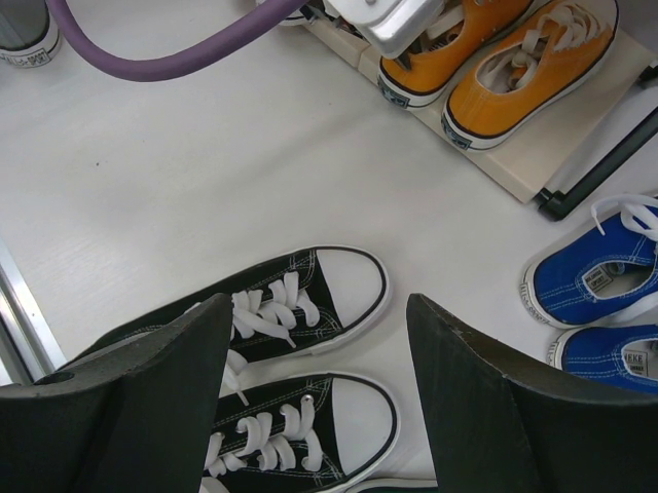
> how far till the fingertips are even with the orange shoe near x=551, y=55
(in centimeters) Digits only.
27.7
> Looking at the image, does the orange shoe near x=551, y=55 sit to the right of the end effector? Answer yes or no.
yes
